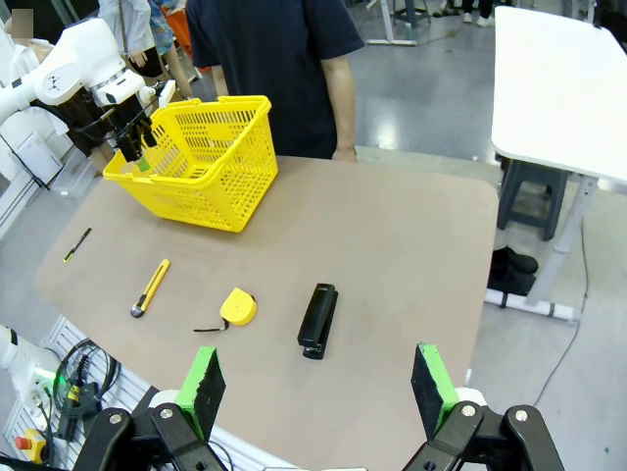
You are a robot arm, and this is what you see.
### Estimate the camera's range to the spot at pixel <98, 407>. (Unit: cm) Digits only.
71.5

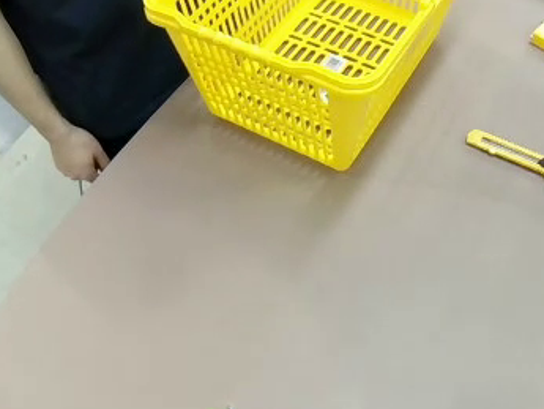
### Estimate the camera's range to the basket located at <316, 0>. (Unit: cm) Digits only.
78.2

